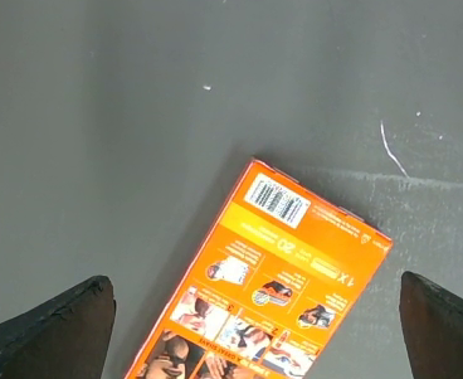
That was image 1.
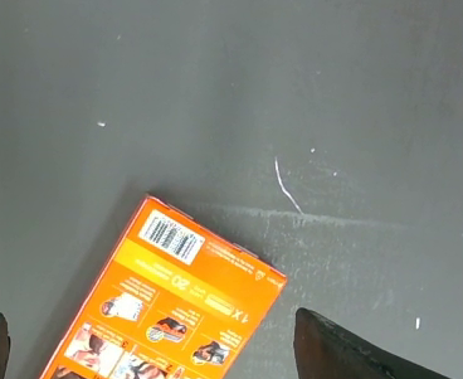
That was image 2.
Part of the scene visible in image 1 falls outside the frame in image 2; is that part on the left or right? left
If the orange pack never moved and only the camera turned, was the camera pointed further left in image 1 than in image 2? yes
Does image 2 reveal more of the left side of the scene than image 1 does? no
